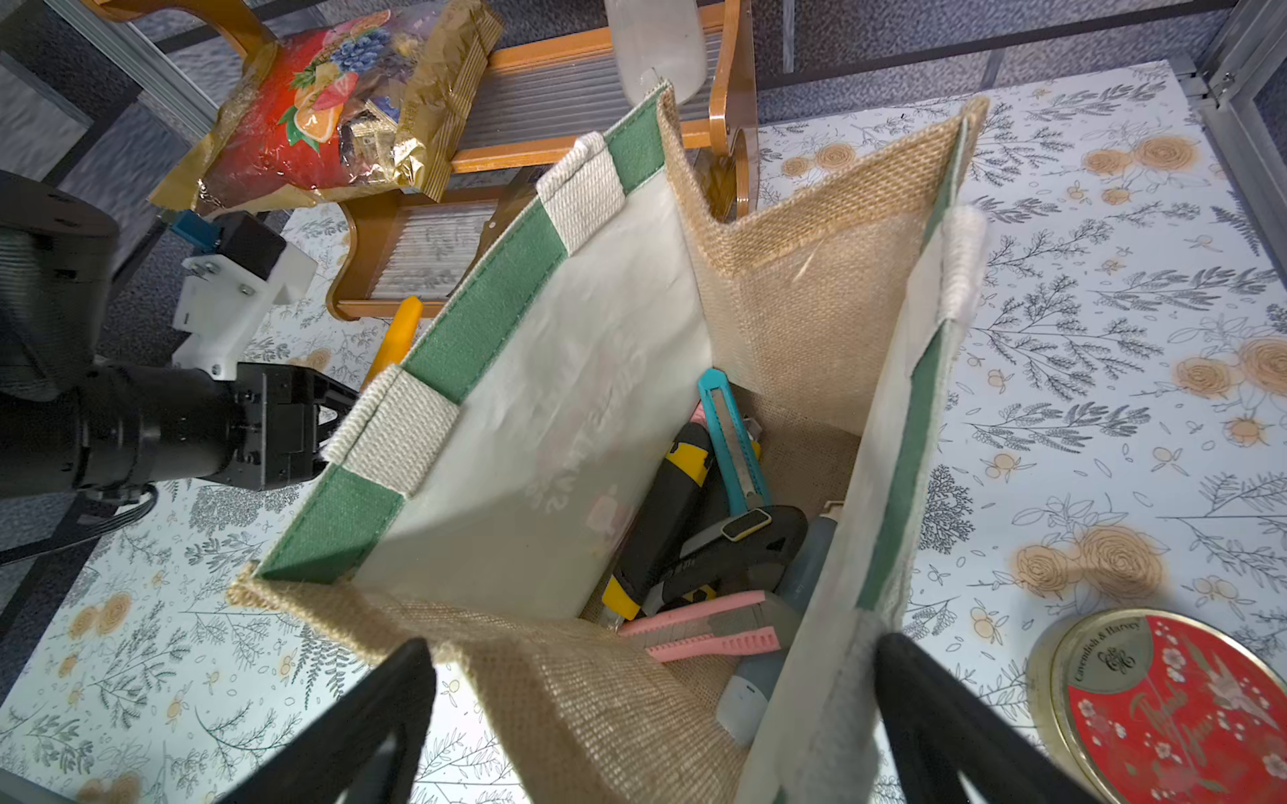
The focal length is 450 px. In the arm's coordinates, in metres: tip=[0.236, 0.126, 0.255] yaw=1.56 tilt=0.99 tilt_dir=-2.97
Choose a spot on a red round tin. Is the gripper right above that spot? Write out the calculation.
Red round tin: at (1159, 707)
Spot straight below the gripper: (746, 668)
Offset right in the image ≈ 0.203 m
Offset up in the image ≈ -0.015 m
Image right, in the arm's axes = (cos(yaw), sin(yaw)) = (cos(1.56), sin(1.56)) = (0.011, 1.000)
Image up, in the arm's axes = (-sin(yaw), cos(yaw)) = (-1.000, 0.011)
Move = offset right × image right + offset up × image up = 0.203 × (0.011, 1.000) + (-0.015) × (-1.000, 0.011) = (0.017, 0.203) m
Target = tip + move = (0.236, 0.126) + (0.017, 0.203) = (0.253, 0.329) m
Length of the move = √(0.017² + 0.203²) = 0.204 m
Lined up (within 0.02 m)? 0.204 ≥ 0.02, so no
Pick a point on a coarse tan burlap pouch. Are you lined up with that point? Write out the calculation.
Coarse tan burlap pouch: at (838, 283)
Spot straight below the gripper: (746, 668)
Offset right in the image ≈ 0.069 m
Offset up in the image ≈ 0.146 m
Image right, in the arm's axes = (cos(yaw), sin(yaw)) = (cos(1.56), sin(1.56)) = (0.011, 1.000)
Image up, in the arm's axes = (-sin(yaw), cos(yaw)) = (-1.000, 0.011)
Move = offset right × image right + offset up × image up = 0.069 × (0.011, 1.000) + 0.146 × (-1.000, 0.011) = (-0.145, 0.071) m
Target = tip + move = (0.236, 0.126) + (-0.145, 0.071) = (0.091, 0.197) m
Length of the move = √((-0.145)² + 0.071²) = 0.161 m
Lined up (within 0.02 m)? 0.161 ≥ 0.02, so no
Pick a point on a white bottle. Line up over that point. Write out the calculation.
White bottle: at (659, 43)
Spot straight below the gripper: (746, 668)
Offset right in the image ≈ -0.011 m
Offset up in the image ≈ 0.344 m
Image right, in the arm's axes = (cos(yaw), sin(yaw)) = (cos(1.56), sin(1.56)) = (0.011, 1.000)
Image up, in the arm's axes = (-sin(yaw), cos(yaw)) = (-1.000, 0.011)
Move = offset right × image right + offset up × image up = -0.011 × (0.011, 1.000) + 0.344 × (-1.000, 0.011) = (-0.344, -0.007) m
Target = tip + move = (0.236, 0.126) + (-0.344, -0.007) = (-0.108, 0.119) m
Length of the move = √((-0.344)² + (-0.007)²) = 0.344 m
Lined up already (within 0.02 m)? 0.344 ≥ 0.02, so no
